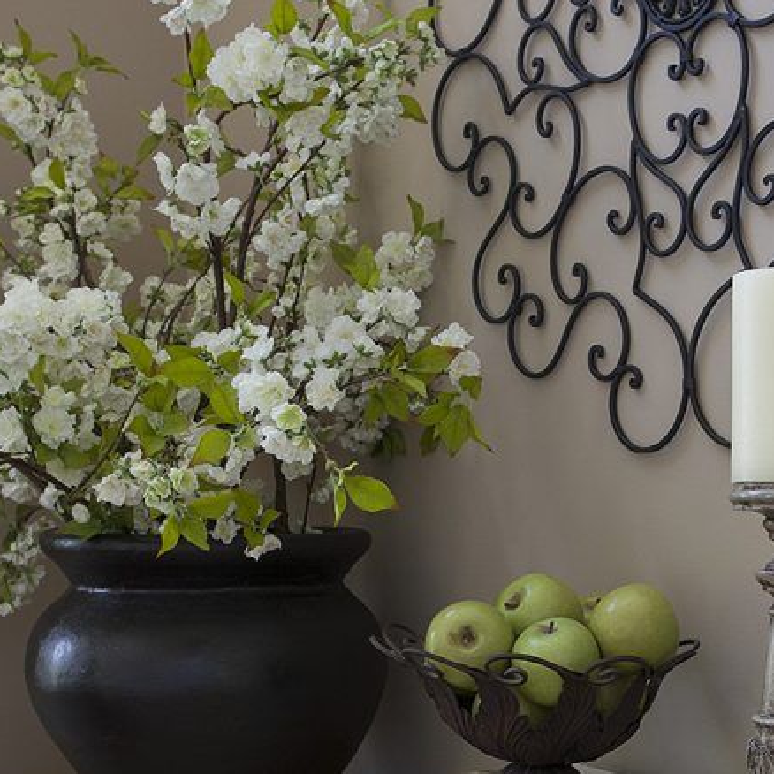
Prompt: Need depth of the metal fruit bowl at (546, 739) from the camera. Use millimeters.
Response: Estimated at 1827 millimeters.

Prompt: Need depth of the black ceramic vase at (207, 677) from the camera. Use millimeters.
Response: Estimated at 2070 millimeters.

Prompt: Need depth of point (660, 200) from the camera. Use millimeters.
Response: Estimated at 1989 millimeters.

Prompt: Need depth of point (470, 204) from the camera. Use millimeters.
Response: Estimated at 2263 millimeters.

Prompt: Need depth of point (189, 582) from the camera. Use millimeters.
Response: Estimated at 2112 millimeters.

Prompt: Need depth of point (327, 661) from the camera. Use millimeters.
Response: Estimated at 2134 millimeters.

